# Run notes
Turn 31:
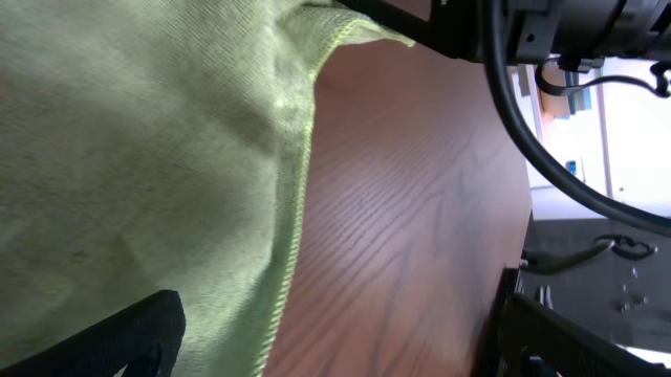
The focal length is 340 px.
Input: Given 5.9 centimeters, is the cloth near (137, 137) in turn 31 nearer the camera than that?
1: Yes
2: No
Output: 2
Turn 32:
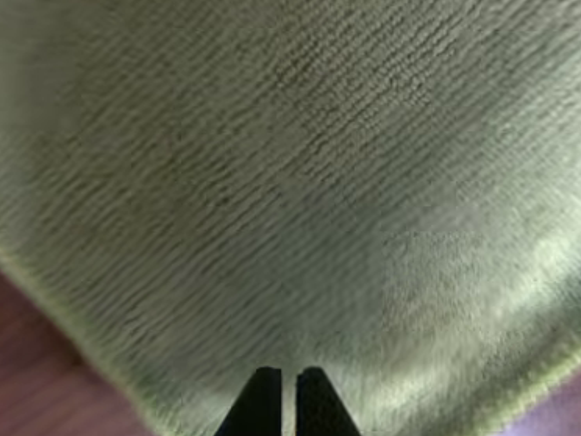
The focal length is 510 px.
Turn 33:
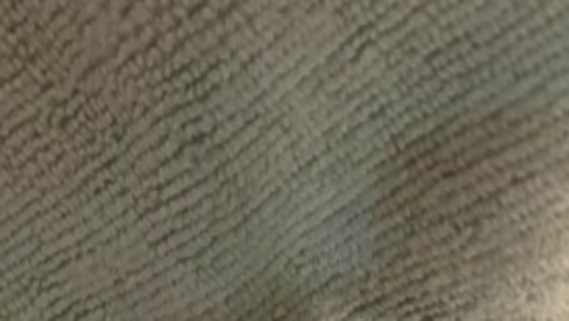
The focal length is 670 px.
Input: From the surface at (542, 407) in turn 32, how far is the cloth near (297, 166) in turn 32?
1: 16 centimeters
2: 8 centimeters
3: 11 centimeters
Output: 2
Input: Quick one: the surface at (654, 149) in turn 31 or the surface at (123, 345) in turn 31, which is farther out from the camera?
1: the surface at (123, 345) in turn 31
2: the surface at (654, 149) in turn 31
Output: 2
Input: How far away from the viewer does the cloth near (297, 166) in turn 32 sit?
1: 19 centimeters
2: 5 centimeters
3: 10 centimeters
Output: 3
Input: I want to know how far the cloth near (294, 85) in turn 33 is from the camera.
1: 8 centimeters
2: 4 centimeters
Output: 1
